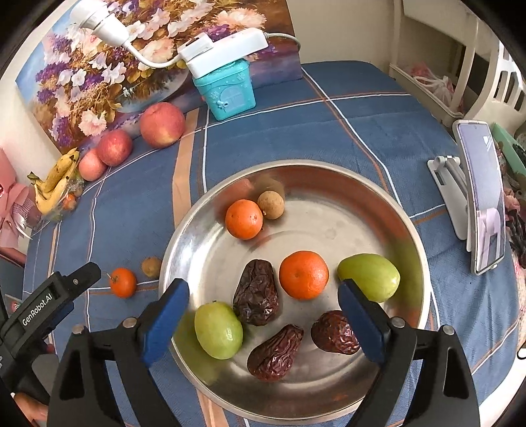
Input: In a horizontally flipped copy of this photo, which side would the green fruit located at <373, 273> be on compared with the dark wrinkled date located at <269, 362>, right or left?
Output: left
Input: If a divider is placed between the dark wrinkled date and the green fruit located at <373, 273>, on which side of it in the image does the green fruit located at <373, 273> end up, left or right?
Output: right
